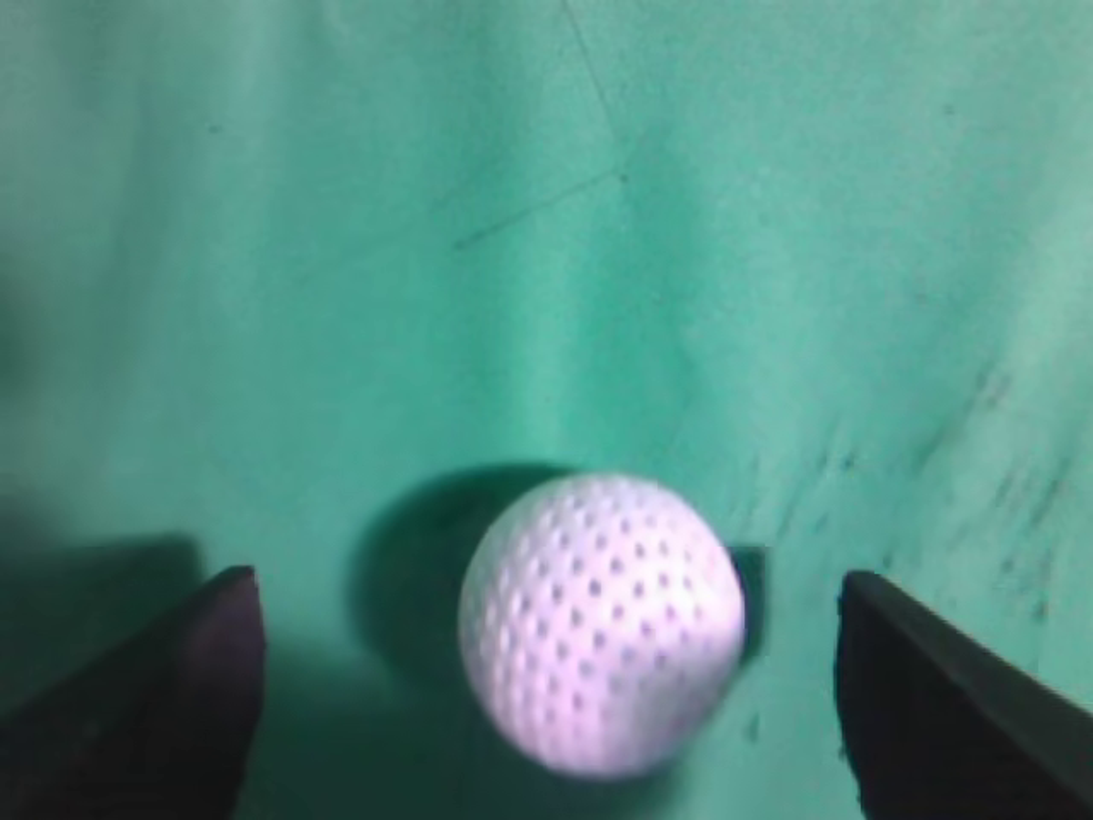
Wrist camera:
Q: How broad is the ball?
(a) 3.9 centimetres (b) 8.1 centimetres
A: a
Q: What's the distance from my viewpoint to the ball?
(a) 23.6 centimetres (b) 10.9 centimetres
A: b
